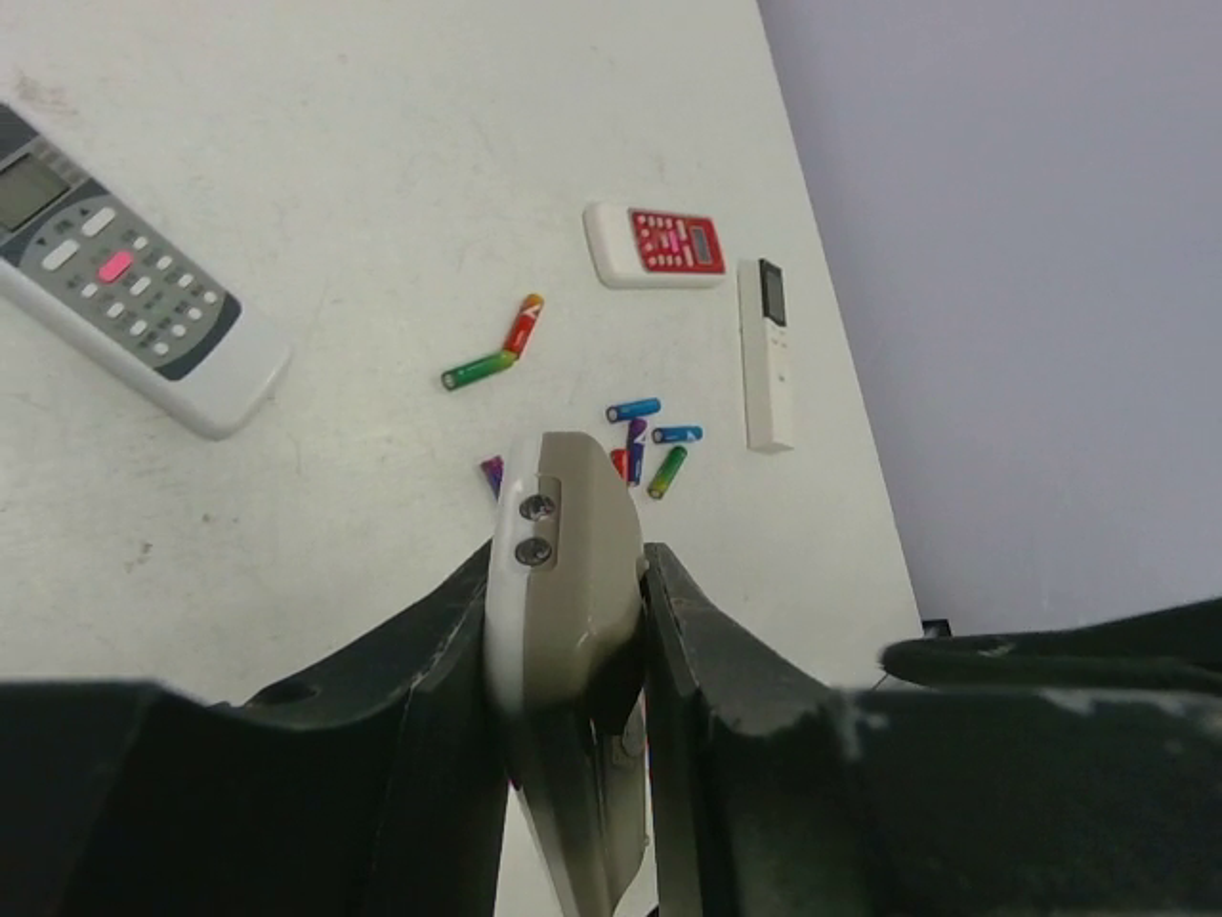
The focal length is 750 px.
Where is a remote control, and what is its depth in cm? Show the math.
Position in the image: (86, 266)
Opposite edges: (61, 337), (151, 228)
Apparent size = sqrt((151 - 61)^2 + (337 - 228)^2) = 141 px
True size: about 5.1 cm
Distance = focal length * true size / apparent size = 750 * 5.1 / 141 = 27.1 cm
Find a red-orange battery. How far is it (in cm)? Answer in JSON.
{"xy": [531, 304], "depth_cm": 42.5}
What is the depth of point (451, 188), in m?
0.407
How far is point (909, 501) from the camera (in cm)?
75.0
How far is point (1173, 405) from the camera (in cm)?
59.1
